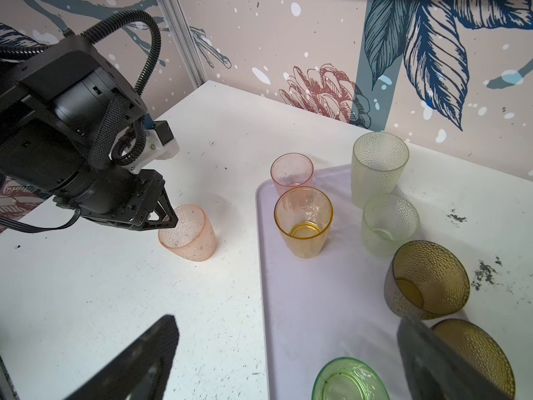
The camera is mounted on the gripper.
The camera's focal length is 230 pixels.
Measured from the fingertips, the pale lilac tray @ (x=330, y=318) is 26.1 centimeters away.
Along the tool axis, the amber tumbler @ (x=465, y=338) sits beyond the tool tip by 9.2 centimeters.
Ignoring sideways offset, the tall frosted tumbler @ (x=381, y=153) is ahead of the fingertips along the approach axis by 31.0 centimeters.
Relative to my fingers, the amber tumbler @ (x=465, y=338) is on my right.
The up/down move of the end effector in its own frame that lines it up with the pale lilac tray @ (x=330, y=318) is 20.3 centimeters down.
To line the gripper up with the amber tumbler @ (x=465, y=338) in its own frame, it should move 19.8 centimeters to the right and 15.5 centimeters down.
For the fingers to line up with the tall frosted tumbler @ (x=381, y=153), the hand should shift 16.3 centimeters to the right.
